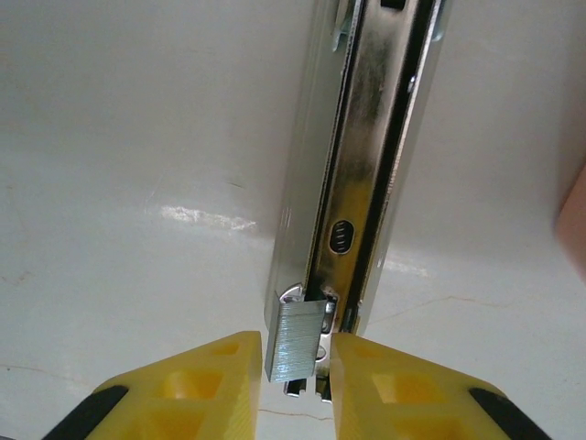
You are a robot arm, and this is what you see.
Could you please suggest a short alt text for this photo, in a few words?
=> Open stapler between gripper fingers
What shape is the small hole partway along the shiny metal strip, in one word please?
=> Oval
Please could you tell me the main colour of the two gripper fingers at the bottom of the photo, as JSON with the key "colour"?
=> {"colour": "yellow"}
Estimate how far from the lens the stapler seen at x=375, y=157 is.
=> 7.9 centimeters
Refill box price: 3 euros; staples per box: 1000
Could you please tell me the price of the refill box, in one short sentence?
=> The refill box costs 3 euros.
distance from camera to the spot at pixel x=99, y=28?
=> 10.2 centimeters
